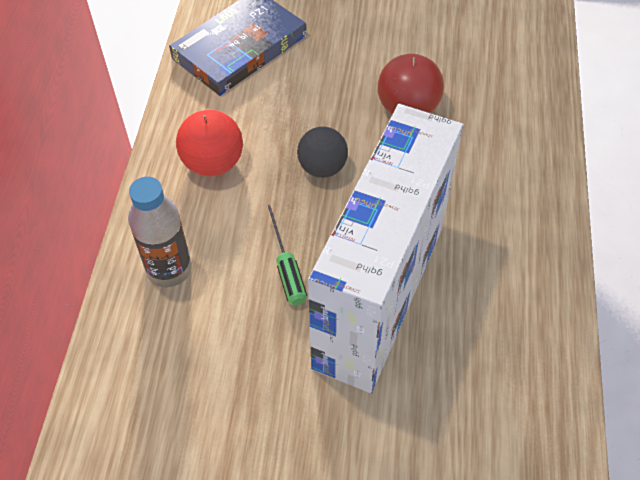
**Question:** Between the screwdriver at (289, 273) and pixel (425, 170), what's closest to the camera?
**Answer:** pixel (425, 170)

**Question:** Please compare the box at (381, 247) and the ball at (322, 152) and say which is nearer to the camera.
**Answer:** the box

**Question:** Going by depth from the camera, is pixel (543, 322) the nearer one relative to pixel (338, 337)?
**Answer:** no

**Question:** What is the distance between the camera and pixel (311, 338), in cm?
**Answer:** 74 centimeters

**Question:** Give me the depth of pixel (566, 460). Give it in cm.
**Answer:** 75 centimeters

**Question:** I want the depth gap: how far behind pixel (139, 235) is pixel (207, 77), in cm?
**Answer:** 22 centimeters

**Question:** Length of the straight line joining the box at (381, 247) and pixel (543, 322), in cm?
**Answer:** 24 centimeters

